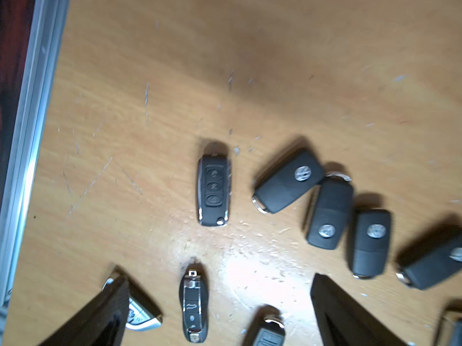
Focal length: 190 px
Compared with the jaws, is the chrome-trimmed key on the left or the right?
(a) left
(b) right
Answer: (a)
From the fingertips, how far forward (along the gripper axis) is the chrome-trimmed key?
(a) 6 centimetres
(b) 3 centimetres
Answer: (a)
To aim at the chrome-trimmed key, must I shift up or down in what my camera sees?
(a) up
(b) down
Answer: (b)
